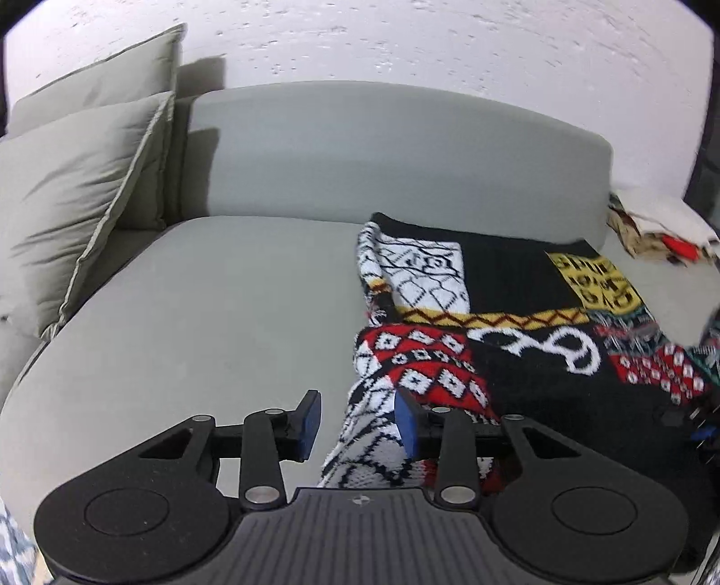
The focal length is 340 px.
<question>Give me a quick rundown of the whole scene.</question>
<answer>A light grey sofa stands against a white textured wall, with grey cushions at its left end. A black knitted textile with red, white and yellow patterns is draped over the seat, and a small pile of cloth-like items sits at the far right. A dark two-jawed gripper shows in the foreground.</answer>
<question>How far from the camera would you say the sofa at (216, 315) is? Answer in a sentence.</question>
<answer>I'd estimate 377 mm.</answer>
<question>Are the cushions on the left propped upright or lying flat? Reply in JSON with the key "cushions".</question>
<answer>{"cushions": "propped upright"}</answer>
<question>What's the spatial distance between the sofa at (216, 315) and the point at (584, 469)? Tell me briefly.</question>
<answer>Around 390 mm.</answer>
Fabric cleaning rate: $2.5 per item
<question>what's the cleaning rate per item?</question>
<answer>$2.5 per item</answer>
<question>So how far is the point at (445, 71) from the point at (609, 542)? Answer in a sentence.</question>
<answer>I'd say 729 mm.</answer>
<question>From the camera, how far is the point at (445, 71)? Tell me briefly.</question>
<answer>520 mm, roughly.</answer>
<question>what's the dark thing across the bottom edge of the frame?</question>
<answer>It's a black gripper with two upright jaws.</answer>
